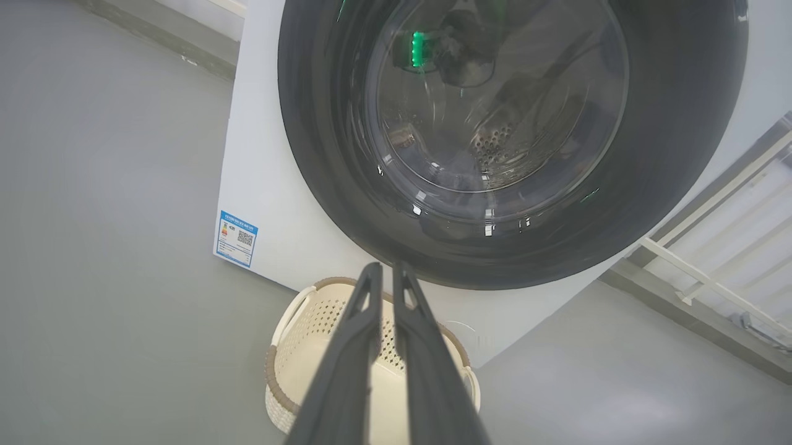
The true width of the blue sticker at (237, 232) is 0.071 m.
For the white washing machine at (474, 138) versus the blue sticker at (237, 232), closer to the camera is the white washing machine.
